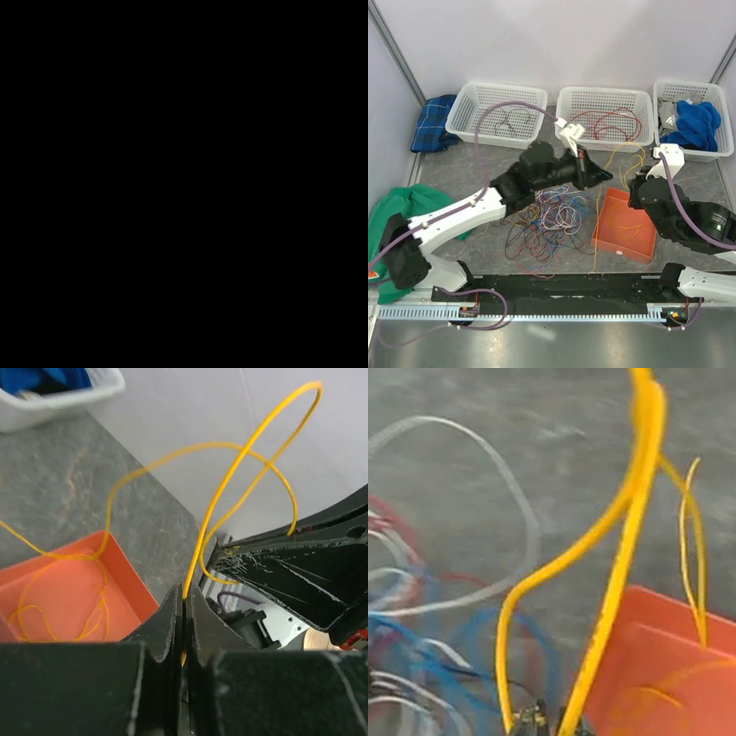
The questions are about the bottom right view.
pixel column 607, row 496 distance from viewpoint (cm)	49.2
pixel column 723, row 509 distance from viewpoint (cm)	47.3
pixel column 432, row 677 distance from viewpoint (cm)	46.3
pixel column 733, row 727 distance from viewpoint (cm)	41.6
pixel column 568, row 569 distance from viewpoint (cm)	47.7
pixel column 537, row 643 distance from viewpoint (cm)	46.1
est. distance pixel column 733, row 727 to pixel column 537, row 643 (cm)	13.0
